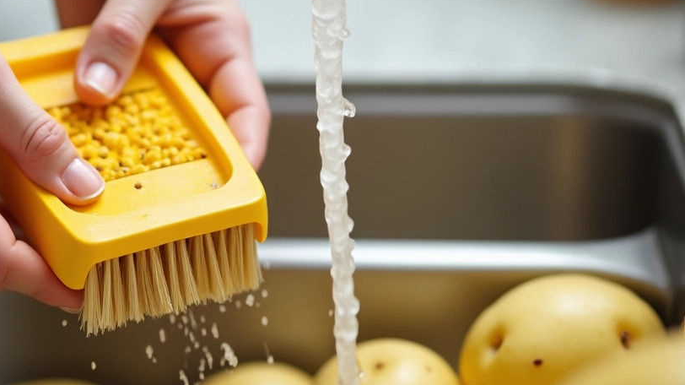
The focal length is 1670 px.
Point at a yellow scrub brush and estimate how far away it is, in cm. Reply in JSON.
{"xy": [147, 193], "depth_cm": 61.0}
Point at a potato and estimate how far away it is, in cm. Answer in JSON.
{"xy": [547, 340], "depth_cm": 62.9}
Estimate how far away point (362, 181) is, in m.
0.806
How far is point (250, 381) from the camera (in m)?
0.697
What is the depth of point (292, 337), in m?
0.752
